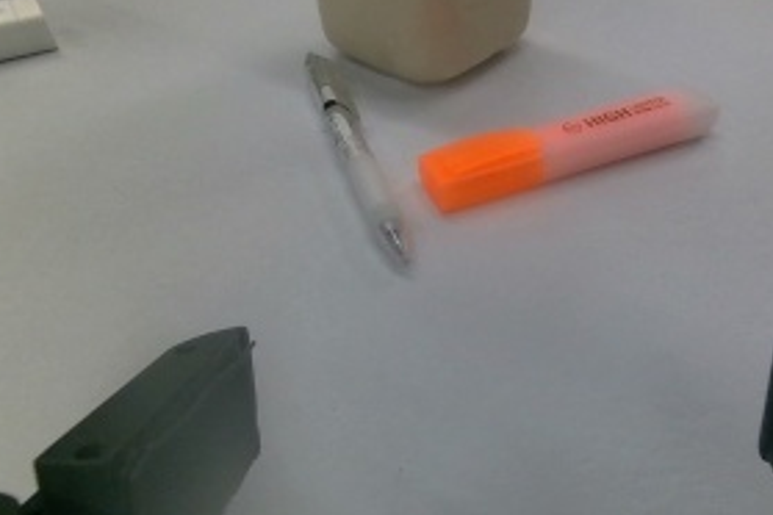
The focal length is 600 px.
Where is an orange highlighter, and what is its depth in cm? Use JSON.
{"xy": [497, 164], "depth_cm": 20.8}
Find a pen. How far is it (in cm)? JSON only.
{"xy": [339, 106], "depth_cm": 24.0}
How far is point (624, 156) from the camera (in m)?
0.225
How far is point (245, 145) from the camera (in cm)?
24.1
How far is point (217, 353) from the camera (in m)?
0.084
